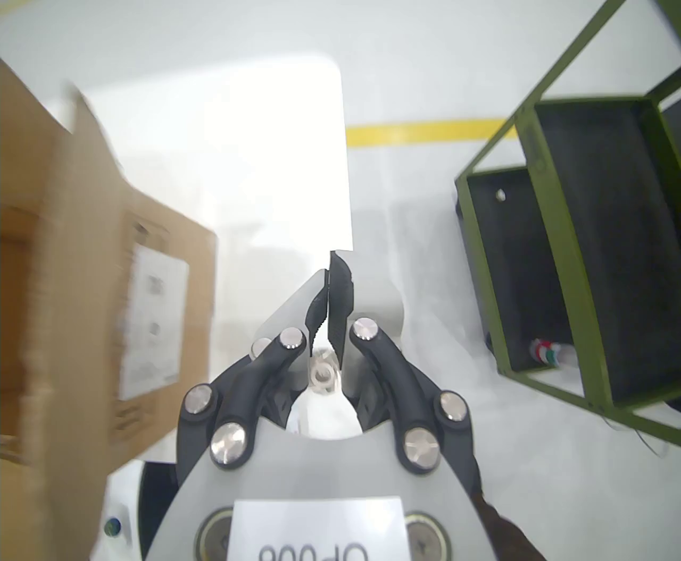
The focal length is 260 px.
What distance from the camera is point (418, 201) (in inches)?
38.34

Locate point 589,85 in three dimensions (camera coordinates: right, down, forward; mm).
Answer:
(1175, -858, 1018)

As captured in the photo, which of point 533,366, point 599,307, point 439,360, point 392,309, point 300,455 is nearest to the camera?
point 300,455

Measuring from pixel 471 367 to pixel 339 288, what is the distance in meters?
0.954

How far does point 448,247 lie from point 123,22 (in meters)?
2.000

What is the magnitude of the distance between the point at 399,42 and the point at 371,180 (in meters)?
0.704

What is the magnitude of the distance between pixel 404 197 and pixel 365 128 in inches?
13.32

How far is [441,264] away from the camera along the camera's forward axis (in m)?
0.935

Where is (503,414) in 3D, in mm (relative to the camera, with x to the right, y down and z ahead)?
(585, 488, 838)

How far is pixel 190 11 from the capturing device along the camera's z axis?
3.854ft

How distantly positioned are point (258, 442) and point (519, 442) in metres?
1.137

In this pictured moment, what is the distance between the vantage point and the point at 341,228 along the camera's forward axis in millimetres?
349

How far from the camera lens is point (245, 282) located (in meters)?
0.350

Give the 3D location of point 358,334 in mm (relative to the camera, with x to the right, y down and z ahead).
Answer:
(9, 21, 86)

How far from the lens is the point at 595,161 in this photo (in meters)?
0.520

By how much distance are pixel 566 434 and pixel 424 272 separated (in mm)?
748

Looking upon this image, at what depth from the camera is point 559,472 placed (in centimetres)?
78.7

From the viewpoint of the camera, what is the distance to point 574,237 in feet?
1.531

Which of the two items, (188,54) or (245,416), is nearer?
(245,416)

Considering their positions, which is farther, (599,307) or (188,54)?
(188,54)

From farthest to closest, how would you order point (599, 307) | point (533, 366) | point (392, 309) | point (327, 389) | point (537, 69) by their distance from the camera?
point (537, 69), point (533, 366), point (599, 307), point (327, 389), point (392, 309)

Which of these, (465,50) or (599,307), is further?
(465,50)

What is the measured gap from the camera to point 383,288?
0.340 ft
